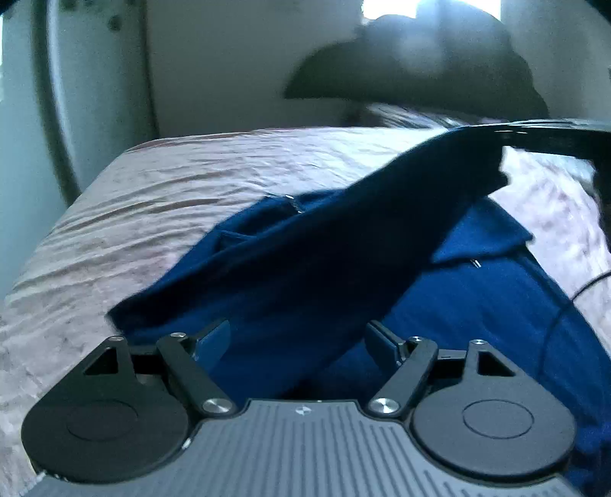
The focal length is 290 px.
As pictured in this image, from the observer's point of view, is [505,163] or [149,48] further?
[149,48]

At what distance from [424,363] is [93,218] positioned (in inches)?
18.32

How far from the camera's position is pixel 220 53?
114.7 centimetres

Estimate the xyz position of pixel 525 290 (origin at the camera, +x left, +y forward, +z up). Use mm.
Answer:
(-247, 241, -37)

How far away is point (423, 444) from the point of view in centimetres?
4.7

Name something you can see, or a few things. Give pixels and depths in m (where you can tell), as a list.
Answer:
- pale pink bed sheet [172, 213]: 0.359 m
- dark blue knit sweater [477, 306]: 0.230 m
- thin black cable [592, 281]
- dark pillow [420, 69]: 1.256 m

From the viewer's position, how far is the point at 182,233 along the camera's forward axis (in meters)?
0.326

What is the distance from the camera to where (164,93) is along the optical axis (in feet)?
4.029

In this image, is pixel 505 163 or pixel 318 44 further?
pixel 318 44

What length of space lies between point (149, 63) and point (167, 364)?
1.662m

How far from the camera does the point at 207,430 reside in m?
0.052

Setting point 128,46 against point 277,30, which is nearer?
point 128,46

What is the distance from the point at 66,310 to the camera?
0.218 meters

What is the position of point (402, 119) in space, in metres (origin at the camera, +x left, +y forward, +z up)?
(-0.400, 0.985, 0.542)

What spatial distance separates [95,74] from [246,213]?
1033 millimetres

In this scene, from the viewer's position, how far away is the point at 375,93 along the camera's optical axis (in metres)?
1.349

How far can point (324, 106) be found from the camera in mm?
1394

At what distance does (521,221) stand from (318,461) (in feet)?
1.613
